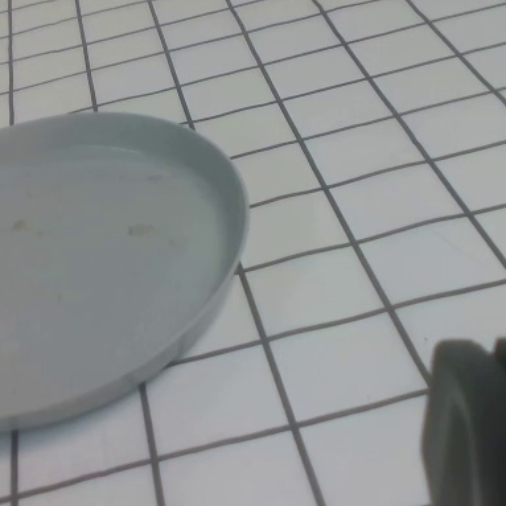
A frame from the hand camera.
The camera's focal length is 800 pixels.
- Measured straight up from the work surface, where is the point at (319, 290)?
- Its height is 0.000 m.
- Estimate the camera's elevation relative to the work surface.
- It's 0.232 m up.
